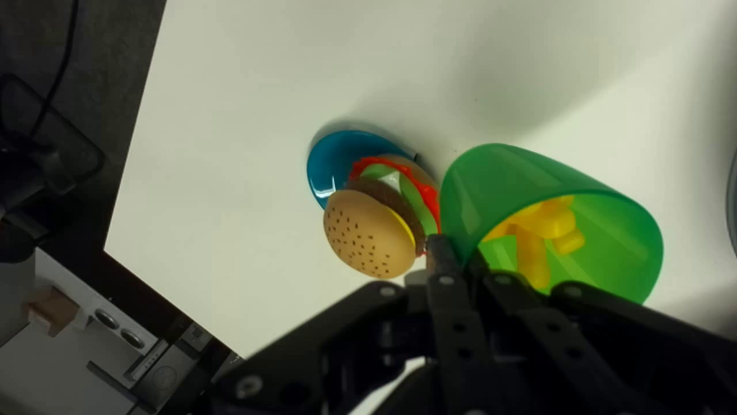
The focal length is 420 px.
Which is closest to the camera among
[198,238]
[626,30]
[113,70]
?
[626,30]

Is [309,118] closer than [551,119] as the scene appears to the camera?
No

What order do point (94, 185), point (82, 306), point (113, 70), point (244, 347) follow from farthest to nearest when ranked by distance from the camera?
point (94, 185), point (82, 306), point (113, 70), point (244, 347)

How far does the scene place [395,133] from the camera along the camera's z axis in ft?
0.92

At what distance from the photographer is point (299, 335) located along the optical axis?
0.10m

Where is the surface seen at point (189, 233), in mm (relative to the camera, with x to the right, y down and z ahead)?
(-200, 28, 468)

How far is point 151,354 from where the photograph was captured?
1974 millimetres

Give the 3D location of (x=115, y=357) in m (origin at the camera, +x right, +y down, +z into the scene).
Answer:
(-1.192, 0.694, 1.978)

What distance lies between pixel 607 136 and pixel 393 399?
204mm

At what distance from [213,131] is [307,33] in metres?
0.14

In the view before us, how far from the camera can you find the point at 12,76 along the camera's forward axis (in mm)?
1810

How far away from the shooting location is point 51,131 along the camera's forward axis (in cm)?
196.2

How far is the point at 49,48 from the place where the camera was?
162.0cm

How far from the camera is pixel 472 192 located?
164mm

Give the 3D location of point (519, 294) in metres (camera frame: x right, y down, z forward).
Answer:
(0.042, 0.025, 0.120)

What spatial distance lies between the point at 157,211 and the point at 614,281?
0.45 metres

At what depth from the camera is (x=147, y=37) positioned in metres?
1.40

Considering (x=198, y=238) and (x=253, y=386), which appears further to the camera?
(x=198, y=238)

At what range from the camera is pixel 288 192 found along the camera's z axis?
0.36m

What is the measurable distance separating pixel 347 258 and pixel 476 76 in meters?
0.13

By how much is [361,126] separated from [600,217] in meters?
0.16

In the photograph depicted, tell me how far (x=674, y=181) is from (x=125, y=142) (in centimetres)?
199.2

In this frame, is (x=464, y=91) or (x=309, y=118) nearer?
(x=464, y=91)
